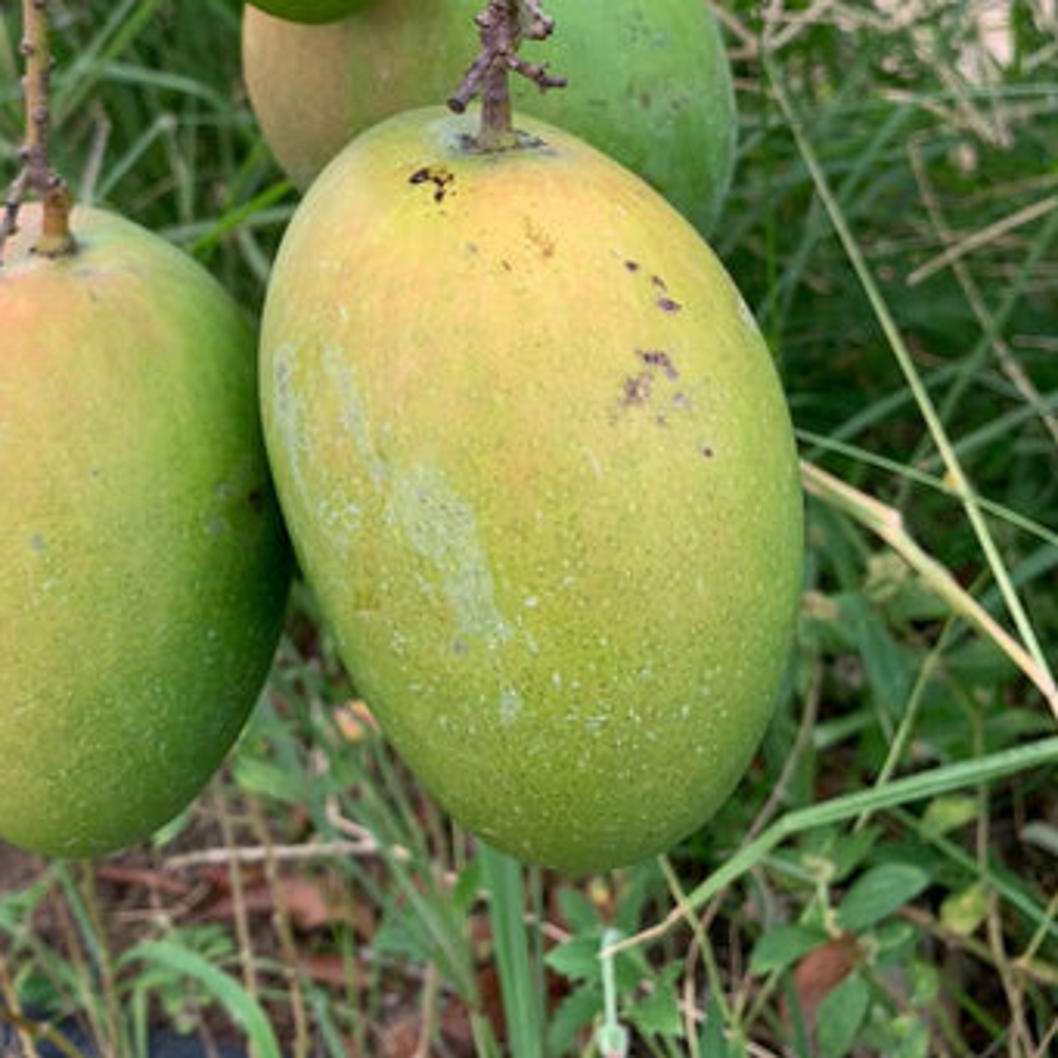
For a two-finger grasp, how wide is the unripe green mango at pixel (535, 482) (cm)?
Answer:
Roughly 8 centimeters
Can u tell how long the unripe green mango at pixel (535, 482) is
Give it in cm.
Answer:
Roughly 12 centimeters
